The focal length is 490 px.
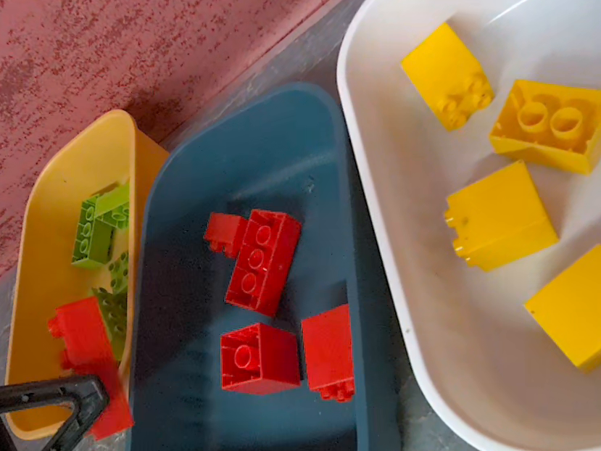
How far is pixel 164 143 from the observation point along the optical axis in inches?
20.19

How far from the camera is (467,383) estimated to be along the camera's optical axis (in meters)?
0.22

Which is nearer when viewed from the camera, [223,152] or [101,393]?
[101,393]

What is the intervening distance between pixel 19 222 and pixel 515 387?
1.832 ft

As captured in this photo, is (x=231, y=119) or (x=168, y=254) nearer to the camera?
(x=231, y=119)

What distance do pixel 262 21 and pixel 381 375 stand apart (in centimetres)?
32.0

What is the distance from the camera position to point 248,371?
290 mm

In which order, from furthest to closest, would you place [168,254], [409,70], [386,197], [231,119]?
[168,254]
[231,119]
[409,70]
[386,197]

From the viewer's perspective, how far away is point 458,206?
24.9 centimetres

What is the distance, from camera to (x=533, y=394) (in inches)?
8.98

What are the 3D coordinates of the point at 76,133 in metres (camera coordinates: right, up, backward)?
(-0.222, 0.083, -0.487)

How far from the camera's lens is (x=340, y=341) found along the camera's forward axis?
0.858ft

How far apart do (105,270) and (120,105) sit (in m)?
0.15

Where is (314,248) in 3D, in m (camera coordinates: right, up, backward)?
(0.009, -0.016, -0.331)

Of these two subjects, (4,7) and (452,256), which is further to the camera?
(4,7)

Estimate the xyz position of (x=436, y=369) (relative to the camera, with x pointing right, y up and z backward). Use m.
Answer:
(0.057, -0.058, -0.204)

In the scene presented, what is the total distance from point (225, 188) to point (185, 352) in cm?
11.9

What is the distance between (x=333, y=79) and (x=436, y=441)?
0.25 metres

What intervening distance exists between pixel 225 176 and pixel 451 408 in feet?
0.78

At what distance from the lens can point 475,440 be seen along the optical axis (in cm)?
17.8

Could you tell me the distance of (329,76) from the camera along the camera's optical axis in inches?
15.03

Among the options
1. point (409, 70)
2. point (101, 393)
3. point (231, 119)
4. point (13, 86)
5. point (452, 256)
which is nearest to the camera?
point (101, 393)

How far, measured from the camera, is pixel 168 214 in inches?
14.08
